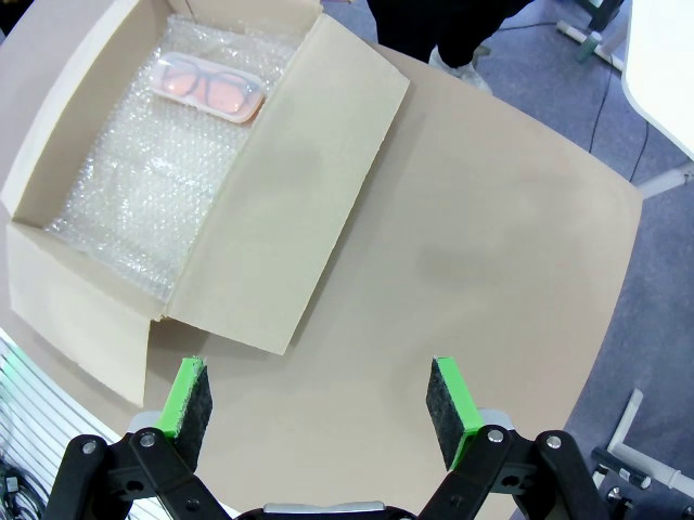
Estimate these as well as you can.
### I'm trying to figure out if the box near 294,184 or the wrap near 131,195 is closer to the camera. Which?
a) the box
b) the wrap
a

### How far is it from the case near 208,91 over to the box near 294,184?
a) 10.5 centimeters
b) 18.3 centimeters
b

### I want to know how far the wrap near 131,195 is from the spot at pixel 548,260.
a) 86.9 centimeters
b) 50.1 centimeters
b

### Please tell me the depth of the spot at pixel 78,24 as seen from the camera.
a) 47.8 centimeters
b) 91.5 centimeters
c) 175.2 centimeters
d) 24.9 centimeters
a

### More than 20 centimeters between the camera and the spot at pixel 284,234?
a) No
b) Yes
b

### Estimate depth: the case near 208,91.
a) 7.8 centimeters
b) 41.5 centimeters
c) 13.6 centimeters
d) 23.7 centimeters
b

